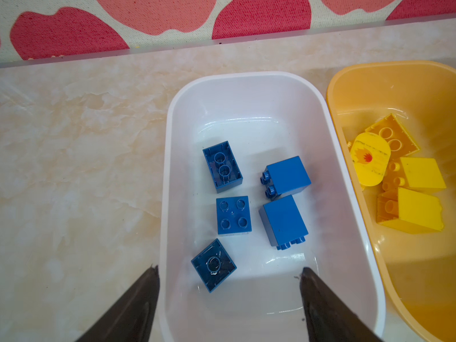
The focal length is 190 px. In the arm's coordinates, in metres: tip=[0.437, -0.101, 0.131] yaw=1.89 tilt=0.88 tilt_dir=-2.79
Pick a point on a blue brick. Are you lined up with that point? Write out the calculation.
Blue brick: at (213, 264)
Spot straight below the gripper: (230, 267)
Offset right in the image ≈ -0.017 m
Offset up in the image ≈ 0.002 m
Image right, in the arm's axes = (cos(yaw), sin(yaw)) = (cos(1.89), sin(1.89)) = (-0.314, 0.949)
Image up, in the arm's axes = (-sin(yaw), cos(yaw)) = (-0.949, -0.314)
Move = offset right × image right + offset up × image up = -0.017 × (-0.314, 0.949) + 0.002 × (-0.949, -0.314) = (0.003, -0.017) m
New position = tip + move = (0.437, -0.101) + (0.003, -0.017) = (0.440, -0.118) m
Distance to move = √(0.003² + (-0.017)²) = 0.017 m
Lined up (within 0.02 m)? 0.017 < 0.02, so yes
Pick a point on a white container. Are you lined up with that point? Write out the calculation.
White container: at (262, 111)
Spot straight below the gripper: (230, 267)
Offset right in the image ≈ 0.044 m
Offset up in the image ≈ 0.174 m
Image right, in the arm's axes = (cos(yaw), sin(yaw)) = (cos(1.89), sin(1.89)) = (-0.314, 0.949)
Image up, in the arm's axes = (-sin(yaw), cos(yaw)) = (-0.949, -0.314)
Move = offset right × image right + offset up × image up = 0.044 × (-0.314, 0.949) + 0.174 × (-0.949, -0.314) = (-0.179, -0.013) m
New position = tip + move = (0.437, -0.101) + (-0.179, -0.013) = (0.258, -0.114) m
Distance to move = √((-0.179)² + (-0.013)²) = 0.179 m
Lined up (within 0.02 m)? 0.179 ≥ 0.02, so no
